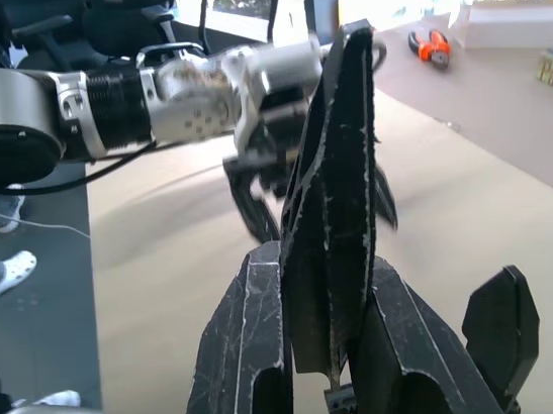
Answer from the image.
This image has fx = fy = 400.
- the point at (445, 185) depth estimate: 14.4 inches.
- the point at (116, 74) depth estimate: 11.8 inches.
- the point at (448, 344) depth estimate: 2.4 inches.
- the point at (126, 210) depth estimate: 16.1 inches.
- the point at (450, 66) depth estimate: 22.6 inches.
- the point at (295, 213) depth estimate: 2.7 inches.
